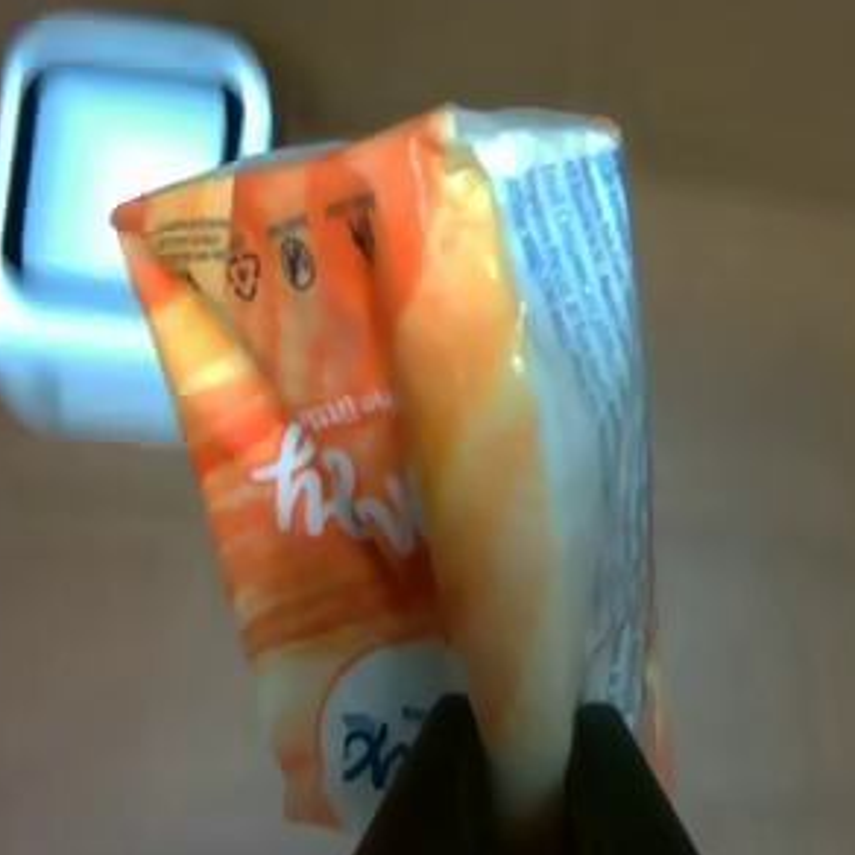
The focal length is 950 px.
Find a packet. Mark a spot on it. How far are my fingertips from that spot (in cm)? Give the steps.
Where the fingertips would meet: pixel (551, 752), depth ≈ 9.5 cm
Packet: pixel (323, 361), depth ≈ 9.2 cm
Forward = object depth - fingertip depth = 9.2 - 9.5 = -0.3 cm
Right of the fingertips ≈ -2.2 cm
Down from the fingertips ≈ -3.9 cm
Straight-line distance = √(forward² + right² + down²) = √((-0.3)² + (-2.2)² + (-3.9)²) = 4.5 cm
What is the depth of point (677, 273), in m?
0.405
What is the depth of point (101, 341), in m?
0.302
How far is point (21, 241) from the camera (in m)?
0.304
